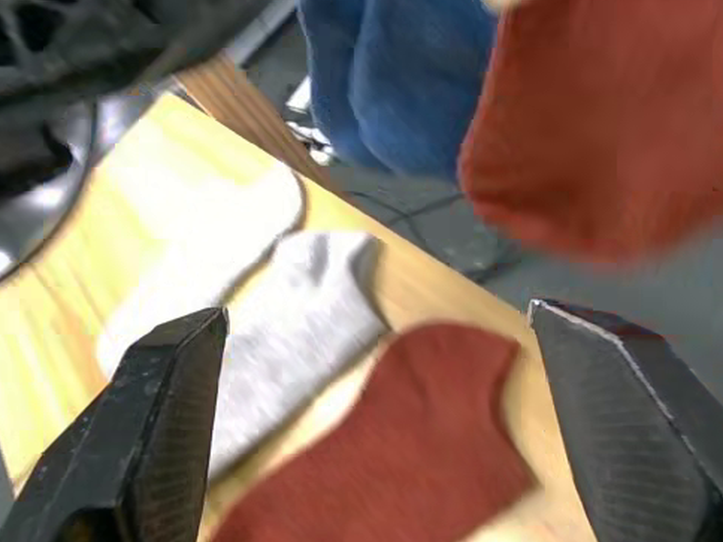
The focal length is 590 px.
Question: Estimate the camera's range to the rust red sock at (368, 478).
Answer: 28.6 centimetres

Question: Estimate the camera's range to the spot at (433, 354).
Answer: 30.3 centimetres

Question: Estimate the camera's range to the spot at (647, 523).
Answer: 7.1 centimetres

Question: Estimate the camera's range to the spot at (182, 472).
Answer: 7.6 centimetres

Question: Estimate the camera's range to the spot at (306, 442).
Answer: 31.5 centimetres

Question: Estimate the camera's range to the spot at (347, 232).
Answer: 36.3 centimetres

